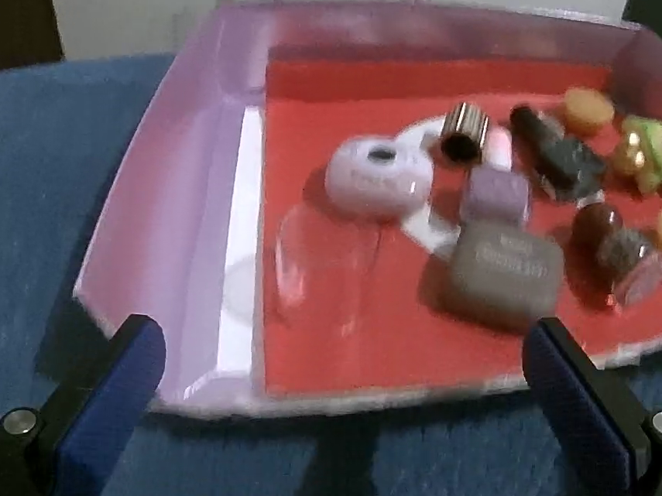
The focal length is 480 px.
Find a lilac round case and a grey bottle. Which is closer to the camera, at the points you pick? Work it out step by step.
Lilac round case: pixel (376, 176), depth ≈ 21.8 cm
Grey bottle: pixel (508, 273), depth ≈ 17.9 cm
Depths: 17.9 < 21.8
Closer: grey bottle
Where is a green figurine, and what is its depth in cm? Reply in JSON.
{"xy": [647, 153], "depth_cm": 23.4}
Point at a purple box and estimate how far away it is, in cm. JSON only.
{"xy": [183, 169], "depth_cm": 21.3}
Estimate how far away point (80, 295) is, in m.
0.108
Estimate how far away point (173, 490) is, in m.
0.127
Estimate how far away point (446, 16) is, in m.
0.288
